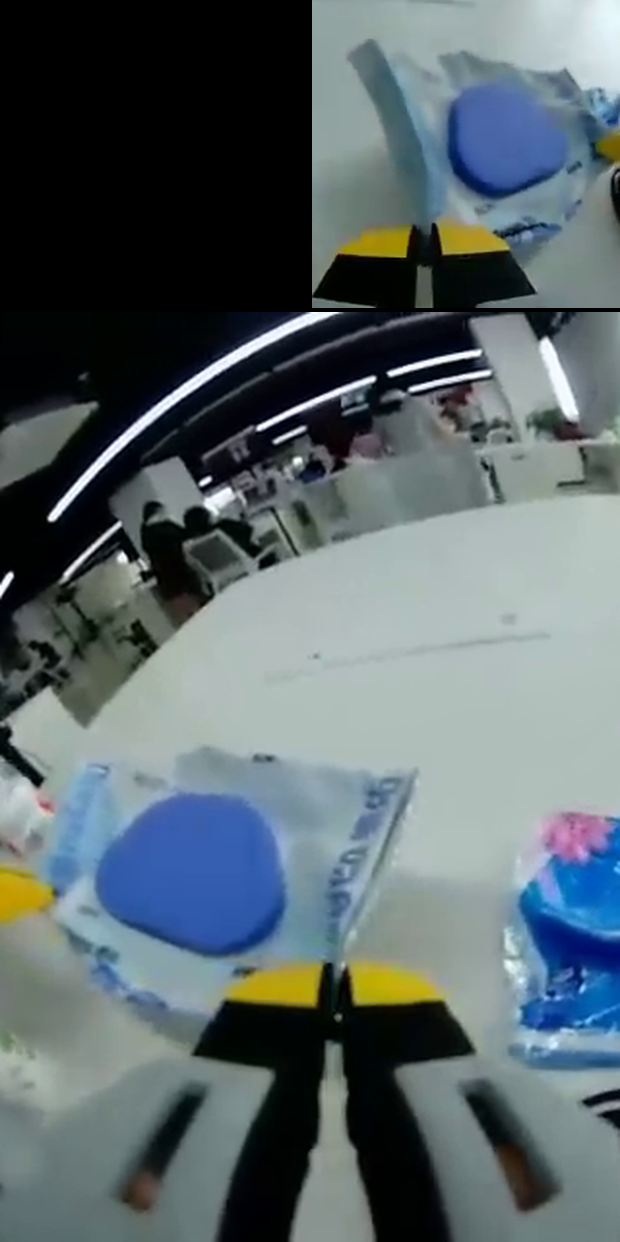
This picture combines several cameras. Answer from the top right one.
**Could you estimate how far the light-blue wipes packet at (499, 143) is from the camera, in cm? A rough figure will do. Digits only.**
17

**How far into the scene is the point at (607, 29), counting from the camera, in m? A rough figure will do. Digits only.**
0.68

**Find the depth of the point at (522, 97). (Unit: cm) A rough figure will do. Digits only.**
20

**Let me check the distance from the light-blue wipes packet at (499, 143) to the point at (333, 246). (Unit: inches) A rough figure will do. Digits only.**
5

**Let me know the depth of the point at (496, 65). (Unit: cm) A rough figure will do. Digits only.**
21

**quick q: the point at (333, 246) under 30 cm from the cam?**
Yes.

